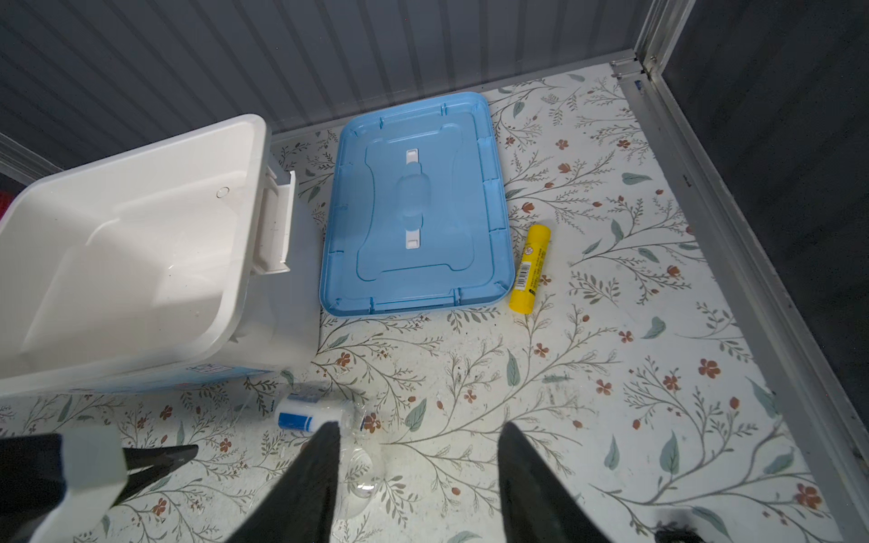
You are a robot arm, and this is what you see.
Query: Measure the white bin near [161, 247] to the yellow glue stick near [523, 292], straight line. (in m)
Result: The distance is about 0.522 metres.
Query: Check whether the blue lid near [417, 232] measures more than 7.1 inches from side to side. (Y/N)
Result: Y
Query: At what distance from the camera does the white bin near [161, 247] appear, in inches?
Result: Close to 18.2 inches.
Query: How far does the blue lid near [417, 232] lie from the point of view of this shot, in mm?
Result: About 408 millimetres.
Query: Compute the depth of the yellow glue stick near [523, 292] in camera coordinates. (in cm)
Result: Looks like 32.5 centimetres.
